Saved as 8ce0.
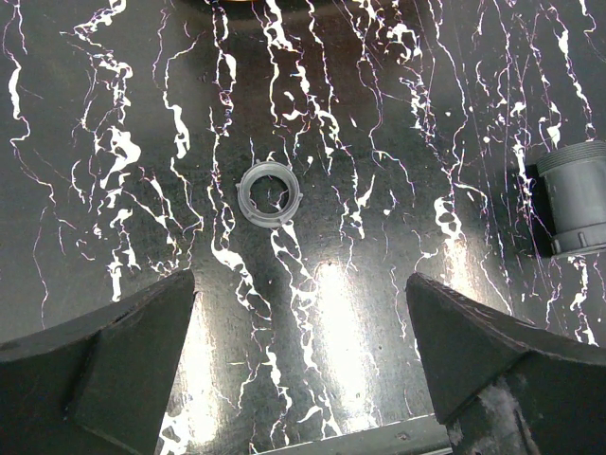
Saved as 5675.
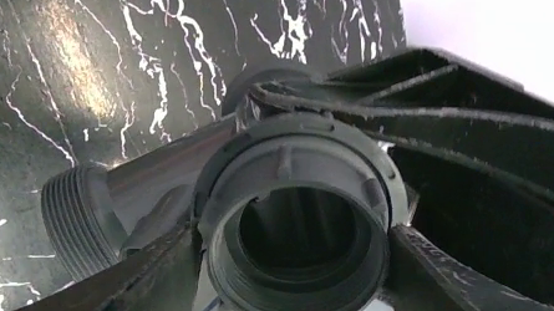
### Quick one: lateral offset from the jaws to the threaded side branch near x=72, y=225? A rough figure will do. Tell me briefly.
Looks like 8 centimeters to the left.

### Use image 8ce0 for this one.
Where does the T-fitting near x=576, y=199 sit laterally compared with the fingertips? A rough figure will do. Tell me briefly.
Around 25 centimeters to the right.

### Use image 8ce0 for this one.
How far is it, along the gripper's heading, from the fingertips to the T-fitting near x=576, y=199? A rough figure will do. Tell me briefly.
About 16 centimeters along the axis.

